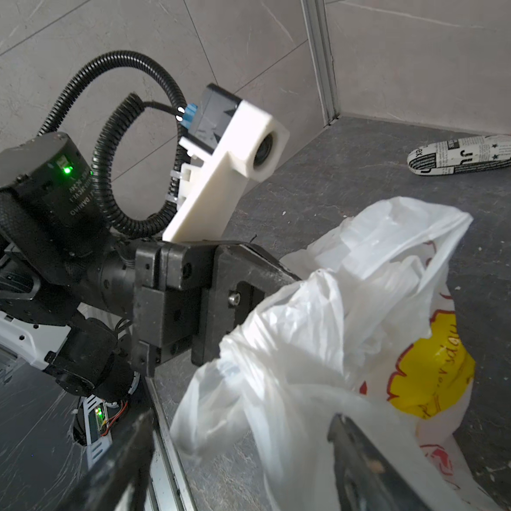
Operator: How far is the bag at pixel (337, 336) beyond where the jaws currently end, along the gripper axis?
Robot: About 27 millimeters.
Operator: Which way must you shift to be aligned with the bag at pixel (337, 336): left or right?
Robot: Right.
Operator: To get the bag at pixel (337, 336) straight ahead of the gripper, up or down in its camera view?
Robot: Up.
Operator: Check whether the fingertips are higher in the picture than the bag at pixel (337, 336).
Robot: No.
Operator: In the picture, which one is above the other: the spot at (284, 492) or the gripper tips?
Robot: The gripper tips.
